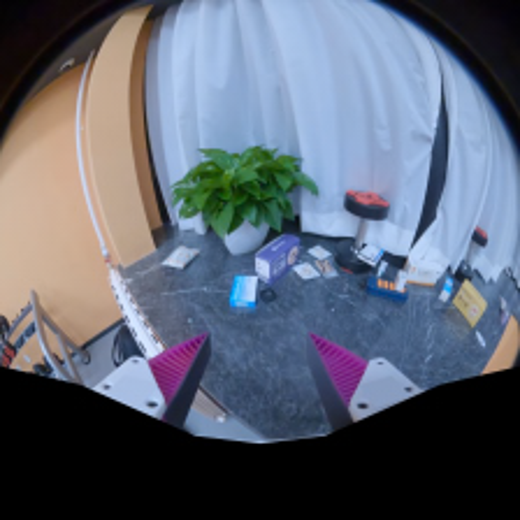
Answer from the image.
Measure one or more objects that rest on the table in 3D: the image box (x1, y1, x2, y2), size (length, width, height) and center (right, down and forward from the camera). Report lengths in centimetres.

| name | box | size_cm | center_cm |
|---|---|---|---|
| blue and white box | [230, 276, 258, 309] | [10.4, 7.8, 2.7] | [-4.8, 10.1, 61.9] |

